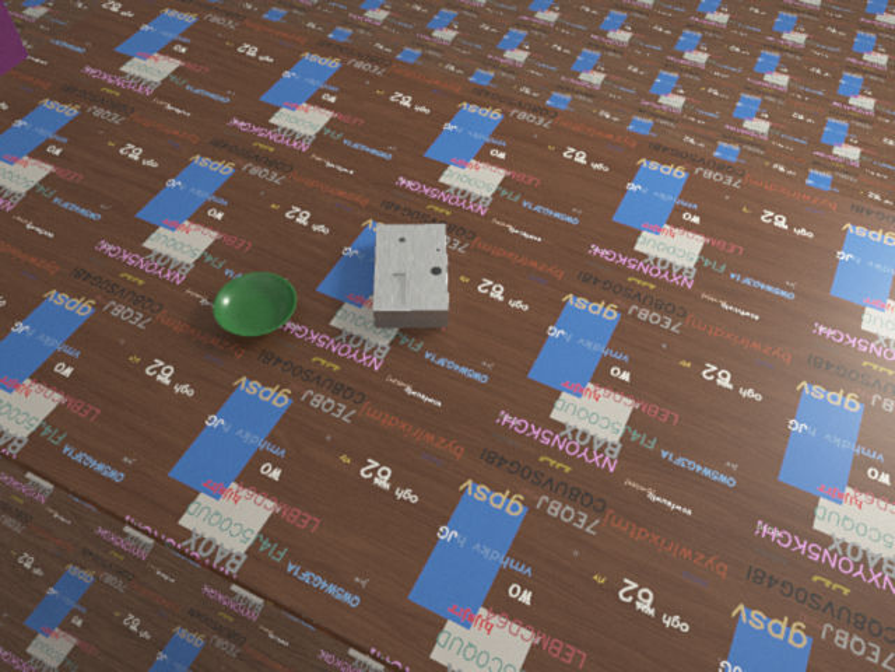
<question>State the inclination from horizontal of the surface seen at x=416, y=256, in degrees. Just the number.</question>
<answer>0</answer>
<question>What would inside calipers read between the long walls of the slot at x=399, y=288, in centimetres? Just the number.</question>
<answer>1.6</answer>
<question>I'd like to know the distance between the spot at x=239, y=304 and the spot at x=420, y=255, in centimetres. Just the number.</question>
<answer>24.6</answer>
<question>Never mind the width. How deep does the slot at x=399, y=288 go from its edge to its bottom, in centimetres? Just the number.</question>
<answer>0.3</answer>
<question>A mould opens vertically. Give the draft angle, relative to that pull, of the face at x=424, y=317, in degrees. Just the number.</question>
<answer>1</answer>
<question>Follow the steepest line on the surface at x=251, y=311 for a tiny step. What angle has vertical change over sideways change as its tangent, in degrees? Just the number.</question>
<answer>0</answer>
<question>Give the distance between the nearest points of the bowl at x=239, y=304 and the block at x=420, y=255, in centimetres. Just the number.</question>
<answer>10.0</answer>
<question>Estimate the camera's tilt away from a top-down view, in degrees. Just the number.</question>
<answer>37</answer>
